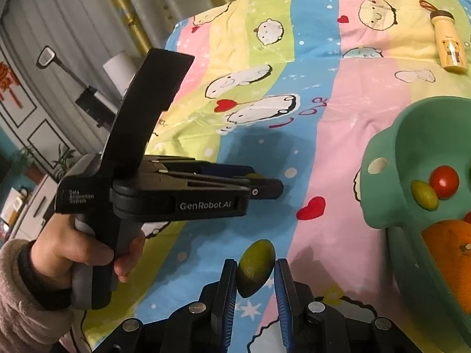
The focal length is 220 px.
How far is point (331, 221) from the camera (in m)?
0.16
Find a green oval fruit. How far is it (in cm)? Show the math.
Location: (257, 261)
Edges: (239, 260), (269, 275)
Size in pixels = sqrt((269 - 239)^2 + (275 - 260)^2) = 34 px
True size: about 1.8 cm
Distance = focal length * true size / size in pixels = 220 * 1.8 / 34 = 11.6 cm
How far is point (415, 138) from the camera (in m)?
0.13
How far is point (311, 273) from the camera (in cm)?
14.6
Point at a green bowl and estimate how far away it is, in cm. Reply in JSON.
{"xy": [435, 131], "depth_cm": 13.0}
